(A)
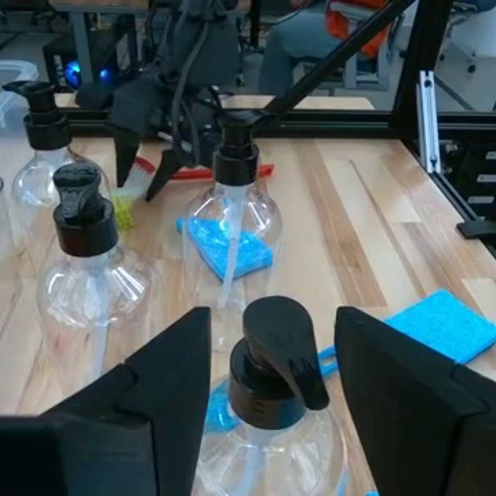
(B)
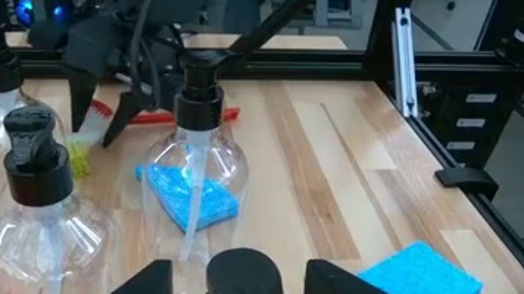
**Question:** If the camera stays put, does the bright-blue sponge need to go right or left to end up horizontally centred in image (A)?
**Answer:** left

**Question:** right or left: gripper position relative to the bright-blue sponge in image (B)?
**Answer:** left

